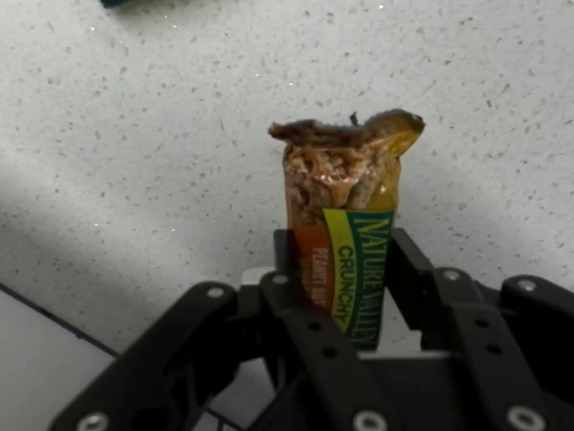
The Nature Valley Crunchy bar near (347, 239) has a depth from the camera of 0.155 meters.
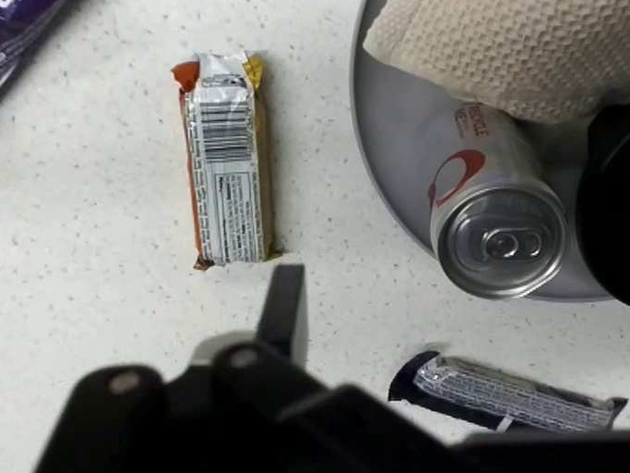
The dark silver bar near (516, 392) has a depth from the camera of 0.428 meters.
